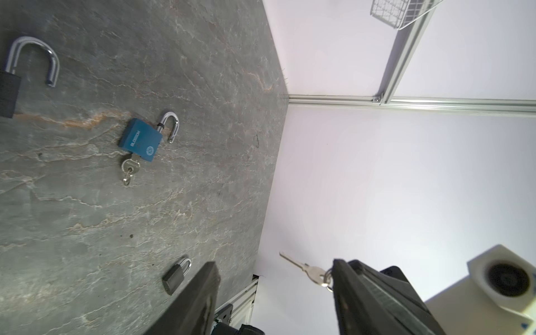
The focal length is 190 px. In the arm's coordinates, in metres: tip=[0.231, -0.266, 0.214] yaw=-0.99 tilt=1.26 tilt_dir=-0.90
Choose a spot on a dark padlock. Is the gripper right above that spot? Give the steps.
Dark padlock: pixel (172, 279)
Going straight down, the gripper lands at: (30, 203)
Gap right in the image ≈ 0.088 m
Gap up in the image ≈ -0.178 m
Image right, in the arm's axes = (cos(yaw), sin(yaw)) = (cos(-0.99), sin(-0.99)) = (0.549, -0.836)
Image up, in the arm's axes = (-sin(yaw), cos(yaw)) = (0.836, 0.549)
Move = gap right · image right + gap up · image up = 0.088 · (0.549, -0.836) + (-0.178) · (0.836, 0.549) = (-0.100, -0.171) m
Goal = tip + move = (0.231, -0.266) + (-0.100, -0.171) = (0.131, -0.437) m
Distance to move = √((-0.100)² + (-0.171)²) = 0.198 m
Lined up (within 0.02 m)? 0.198 ≥ 0.02, so no
